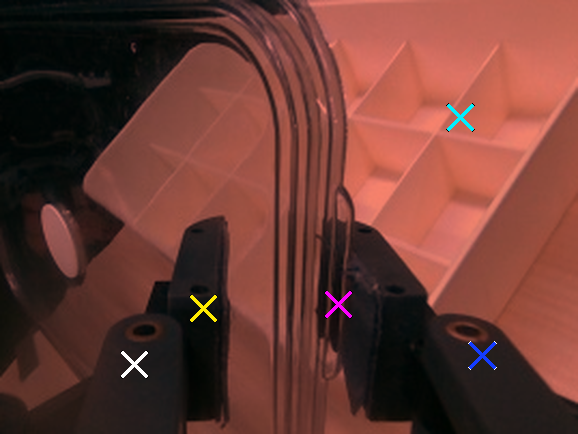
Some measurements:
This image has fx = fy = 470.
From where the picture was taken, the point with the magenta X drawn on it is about 92 millimeters away.
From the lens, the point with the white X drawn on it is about 61 millimeters away.
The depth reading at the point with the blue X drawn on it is 69 millimeters.
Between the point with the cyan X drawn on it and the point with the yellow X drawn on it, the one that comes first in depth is the point with the yellow X drawn on it.
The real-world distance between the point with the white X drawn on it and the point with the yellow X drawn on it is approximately 15 millimeters.
